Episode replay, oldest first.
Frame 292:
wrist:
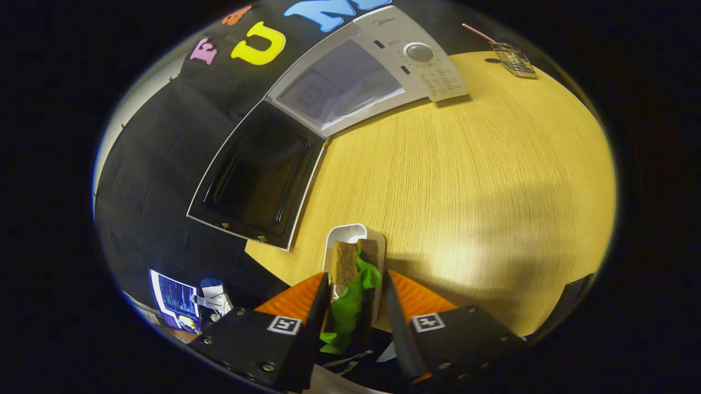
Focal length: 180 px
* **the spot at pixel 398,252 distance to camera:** 9.2 inches
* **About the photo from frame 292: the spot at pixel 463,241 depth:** 7.0 inches
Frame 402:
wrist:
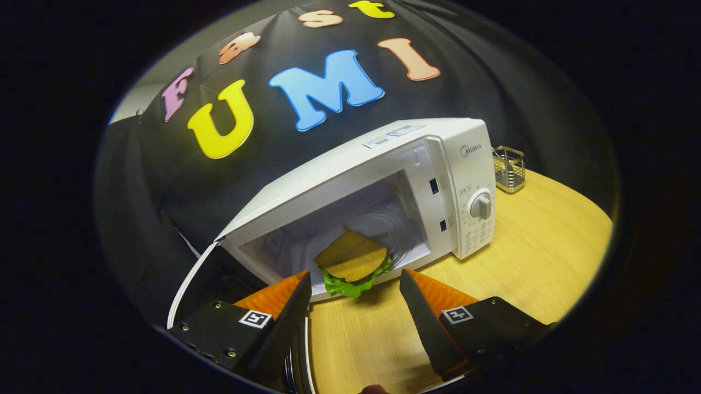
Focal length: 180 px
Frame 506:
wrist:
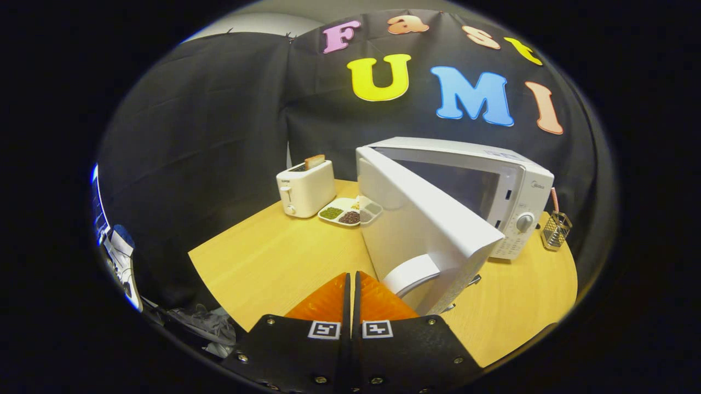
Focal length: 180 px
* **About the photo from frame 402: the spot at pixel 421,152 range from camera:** 7.1 inches
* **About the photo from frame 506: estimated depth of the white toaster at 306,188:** 21.2 inches
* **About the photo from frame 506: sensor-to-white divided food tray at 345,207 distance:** 23.7 inches
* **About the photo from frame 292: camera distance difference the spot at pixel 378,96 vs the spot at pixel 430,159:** 3.0 inches
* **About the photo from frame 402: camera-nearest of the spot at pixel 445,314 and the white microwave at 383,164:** the spot at pixel 445,314
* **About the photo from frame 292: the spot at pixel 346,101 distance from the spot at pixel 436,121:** 10.0 inches
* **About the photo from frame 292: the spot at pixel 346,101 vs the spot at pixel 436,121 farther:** the spot at pixel 346,101
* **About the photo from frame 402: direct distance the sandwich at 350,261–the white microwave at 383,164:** 6.9 inches
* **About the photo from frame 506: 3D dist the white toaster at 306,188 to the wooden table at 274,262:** 10.6 inches
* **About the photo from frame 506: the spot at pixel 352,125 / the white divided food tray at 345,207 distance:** 19.8 inches
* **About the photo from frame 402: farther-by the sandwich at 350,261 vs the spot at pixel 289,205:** 2.9 inches
